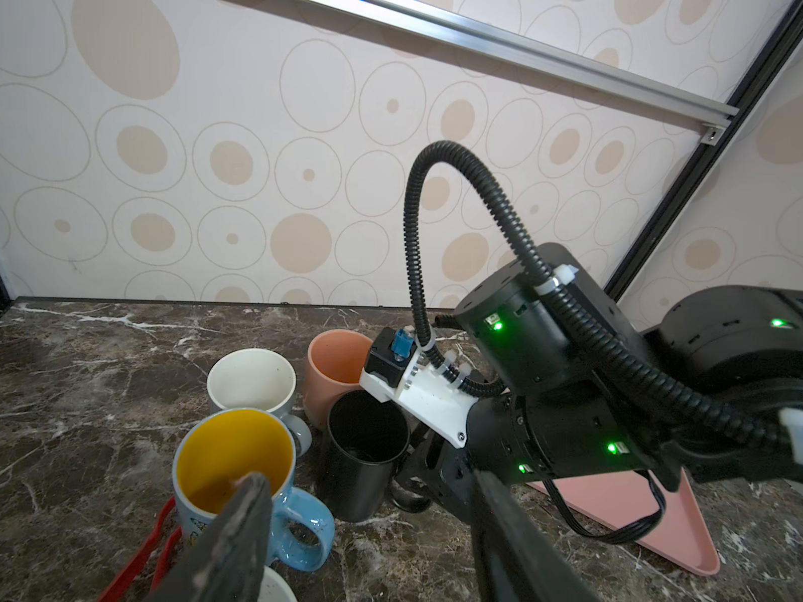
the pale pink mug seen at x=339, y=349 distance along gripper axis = 297 mm
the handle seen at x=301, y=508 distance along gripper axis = 96 mm
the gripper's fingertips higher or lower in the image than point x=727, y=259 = Lower
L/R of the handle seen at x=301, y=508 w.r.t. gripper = Left
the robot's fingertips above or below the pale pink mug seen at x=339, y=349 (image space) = Below
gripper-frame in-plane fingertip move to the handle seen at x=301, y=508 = 48 mm left and 150 mm down
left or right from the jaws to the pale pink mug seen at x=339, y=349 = Left
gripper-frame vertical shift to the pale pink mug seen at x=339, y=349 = 157 mm down
